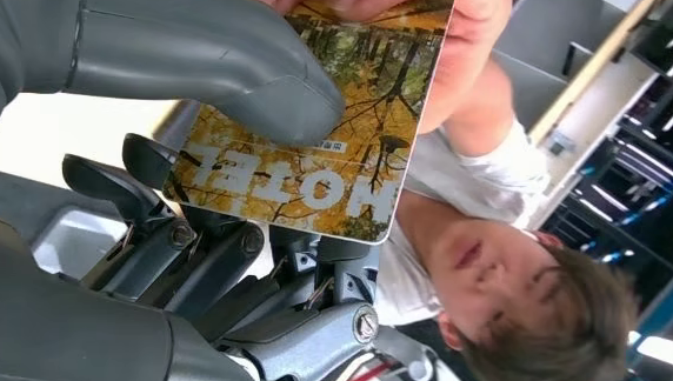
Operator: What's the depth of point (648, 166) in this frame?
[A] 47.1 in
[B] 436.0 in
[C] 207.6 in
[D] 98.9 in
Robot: [C] 207.6 in
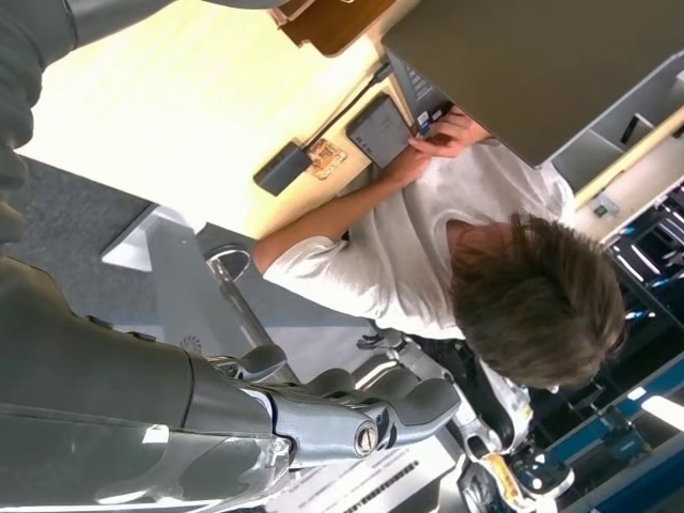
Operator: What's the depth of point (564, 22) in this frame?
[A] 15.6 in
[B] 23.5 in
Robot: [A] 15.6 in
